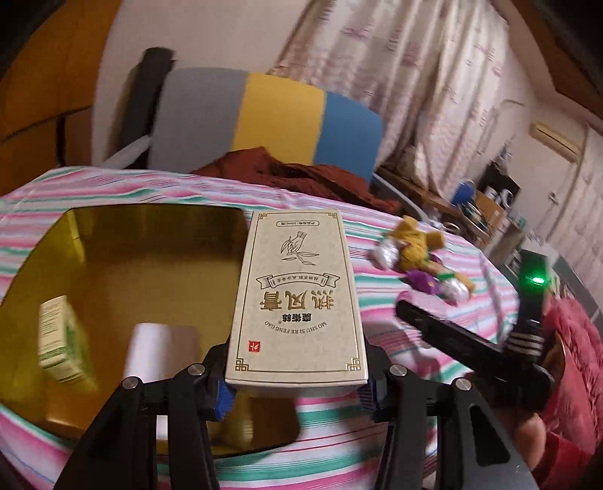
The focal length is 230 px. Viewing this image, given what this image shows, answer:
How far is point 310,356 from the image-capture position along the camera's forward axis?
7.9 cm

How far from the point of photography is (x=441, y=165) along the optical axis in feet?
4.425

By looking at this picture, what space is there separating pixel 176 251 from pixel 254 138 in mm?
804

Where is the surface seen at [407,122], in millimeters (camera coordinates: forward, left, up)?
(1140, -701, 887)

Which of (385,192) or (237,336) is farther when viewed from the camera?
(385,192)

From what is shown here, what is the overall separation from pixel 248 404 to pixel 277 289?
117 mm

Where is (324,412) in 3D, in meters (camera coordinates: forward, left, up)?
(0.163, -0.024, -0.123)

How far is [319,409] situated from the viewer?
16.4cm

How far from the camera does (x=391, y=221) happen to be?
0.593 metres

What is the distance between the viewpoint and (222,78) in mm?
715

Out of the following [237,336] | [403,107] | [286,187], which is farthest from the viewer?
[403,107]

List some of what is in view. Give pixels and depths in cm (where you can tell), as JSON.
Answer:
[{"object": "green-and-white small box", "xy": [62, 339]}, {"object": "chair", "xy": [264, 117], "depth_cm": 84.5}, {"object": "rust-red cloth", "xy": [298, 173], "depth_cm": 66.1}, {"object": "gold tin box", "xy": [151, 230], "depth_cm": 26.5}, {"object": "white roll", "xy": [145, 352], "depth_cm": 13.7}, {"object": "tall beige carton", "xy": [298, 298], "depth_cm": 9.5}]

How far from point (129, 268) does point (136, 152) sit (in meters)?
0.687

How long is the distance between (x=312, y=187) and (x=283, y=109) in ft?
1.665

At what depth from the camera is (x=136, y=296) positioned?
19.7 centimetres

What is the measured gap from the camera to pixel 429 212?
120.6 cm

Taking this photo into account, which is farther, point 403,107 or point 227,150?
point 403,107

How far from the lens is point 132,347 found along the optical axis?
0.136 metres
